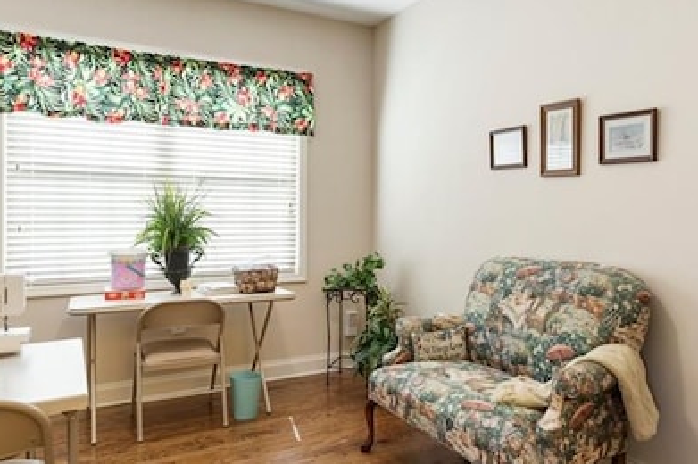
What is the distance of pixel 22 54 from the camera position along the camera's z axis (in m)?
3.49

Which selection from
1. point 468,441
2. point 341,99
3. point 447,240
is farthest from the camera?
point 341,99

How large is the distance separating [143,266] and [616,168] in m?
2.83

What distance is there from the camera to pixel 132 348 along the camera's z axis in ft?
12.5

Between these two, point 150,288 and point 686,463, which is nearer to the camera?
point 686,463

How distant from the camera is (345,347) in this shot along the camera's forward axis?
446 cm

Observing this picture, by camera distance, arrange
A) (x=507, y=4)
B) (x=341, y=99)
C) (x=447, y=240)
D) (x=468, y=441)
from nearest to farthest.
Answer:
(x=468, y=441) → (x=507, y=4) → (x=447, y=240) → (x=341, y=99)

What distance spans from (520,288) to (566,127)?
833 mm

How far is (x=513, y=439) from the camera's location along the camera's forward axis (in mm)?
1881

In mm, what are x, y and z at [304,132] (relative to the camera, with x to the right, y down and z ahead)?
(-318, -748, 4240)

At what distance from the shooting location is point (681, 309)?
2.11 meters

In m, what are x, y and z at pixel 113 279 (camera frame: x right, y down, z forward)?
(-1.41, 0.29, 3.58)

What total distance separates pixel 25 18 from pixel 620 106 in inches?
133

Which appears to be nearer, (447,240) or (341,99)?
(447,240)

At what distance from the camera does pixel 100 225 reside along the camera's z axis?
3.77 m

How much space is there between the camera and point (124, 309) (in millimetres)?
3285

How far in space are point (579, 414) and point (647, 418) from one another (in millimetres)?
306

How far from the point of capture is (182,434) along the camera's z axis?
325 centimetres

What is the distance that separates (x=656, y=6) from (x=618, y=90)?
0.37 meters

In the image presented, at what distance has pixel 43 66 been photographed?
3536 millimetres

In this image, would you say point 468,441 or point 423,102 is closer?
point 468,441

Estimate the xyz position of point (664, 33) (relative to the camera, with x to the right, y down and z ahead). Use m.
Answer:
(1.32, -0.84, 2.16)

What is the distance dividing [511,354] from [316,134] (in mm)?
2434
